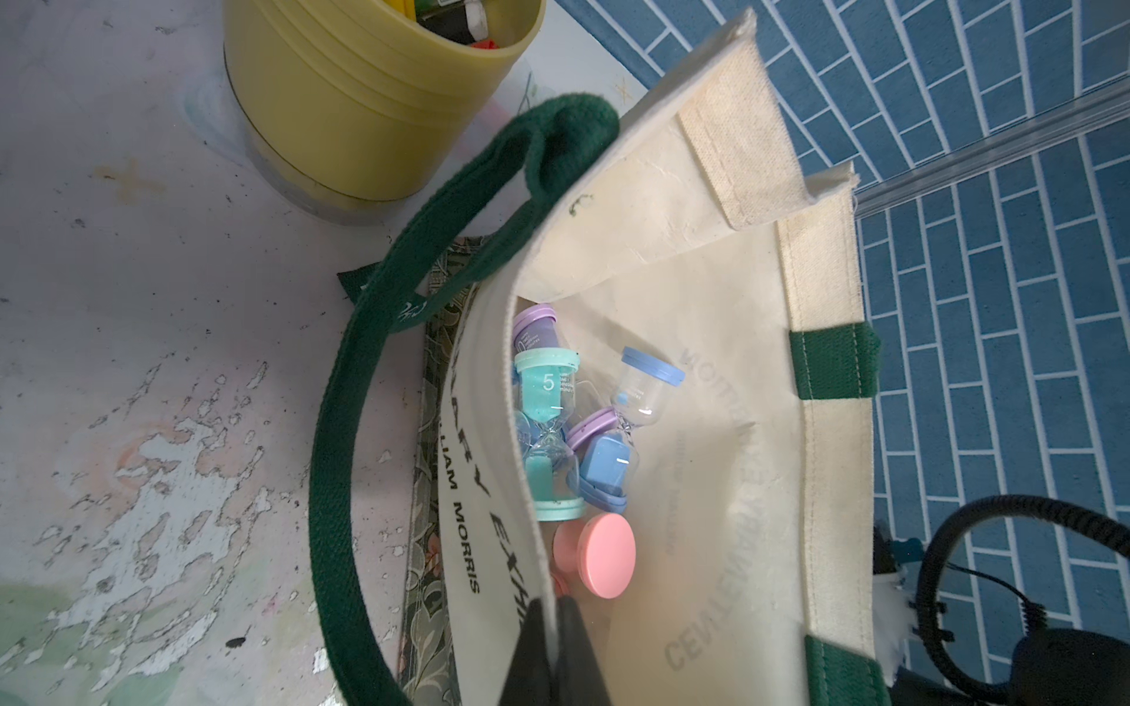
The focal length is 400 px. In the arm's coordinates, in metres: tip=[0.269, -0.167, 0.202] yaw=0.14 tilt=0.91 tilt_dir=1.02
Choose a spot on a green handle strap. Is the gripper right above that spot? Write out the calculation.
Green handle strap: pixel (555, 138)
Where the gripper would land: (356, 502)
Offset right in the picture: about -0.013 m (measured parallel to the ground, though from here the point appears right of the landing spot)
Offset up in the picture: about 0.100 m
Picture right, in the arm's axes = (cos(yaw), sin(yaw)) = (cos(0.14), sin(0.14)) = (0.990, 0.140)
Picture up, in the arm's axes = (-sin(yaw), cos(yaw)) = (-0.140, 0.990)
Move = offset right * picture right + offset up * picture up = -0.013 * (0.990, 0.140) + 0.100 * (-0.140, 0.990) = (-0.027, 0.097) m
New position = tip + move = (0.269, -0.167) + (-0.027, 0.097) = (0.242, -0.070) m
Length of the move = sqrt((-0.027)^2 + 0.097^2) = 0.101 m
Lined up (within 0.02 m)? 0.101 >= 0.02, so no
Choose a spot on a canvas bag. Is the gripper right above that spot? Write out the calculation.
Canvas bag: pixel (653, 239)
Where the gripper would land: (356, 502)
Offset right in the picture: about 0.090 m
Offset up in the picture: about 0.128 m
Picture right, in the arm's axes = (cos(yaw), sin(yaw)) = (cos(0.14), sin(0.14)) = (0.990, 0.140)
Picture up, in the arm's axes = (-sin(yaw), cos(yaw)) = (-0.140, 0.990)
Move = offset right * picture right + offset up * picture up = 0.090 * (0.990, 0.140) + 0.128 * (-0.140, 0.990) = (0.071, 0.139) m
New position = tip + move = (0.269, -0.167) + (0.071, 0.139) = (0.340, -0.028) m
Length of the move = sqrt(0.071^2 + 0.139^2) = 0.156 m
Lined up (within 0.02 m)? 0.156 >= 0.02, so no
